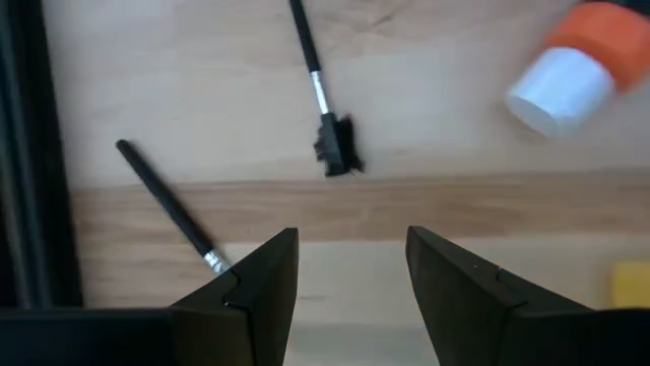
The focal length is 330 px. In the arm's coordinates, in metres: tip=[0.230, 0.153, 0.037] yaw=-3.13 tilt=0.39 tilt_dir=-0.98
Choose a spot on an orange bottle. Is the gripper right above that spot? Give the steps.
Orange bottle: at (574, 62)
Where the gripper would land: (372, 223)
Gap right in the image ≈ 0.072 m
Gap up in the image ≈ 0.061 m
Image right, in the arm's axes = (cos(yaw), sin(yaw)) = (cos(-3.13), sin(-3.13)) = (-1.000, -0.012)
Image up, in the arm's axes = (-sin(yaw), cos(yaw)) = (0.012, -1.000)
Move = gap right * image right + gap up * image up = 0.072 * (-1.000, -0.012) + 0.061 * (0.012, -1.000) = (-0.071, -0.062) m
Target = tip + move = (0.230, 0.153) + (-0.071, -0.062) = (0.159, 0.091) m
Distance to move = sqrt((-0.071)^2 + (-0.062)^2) = 0.094 m
Lined up (within 0.02 m)? 0.094 >= 0.02, so no
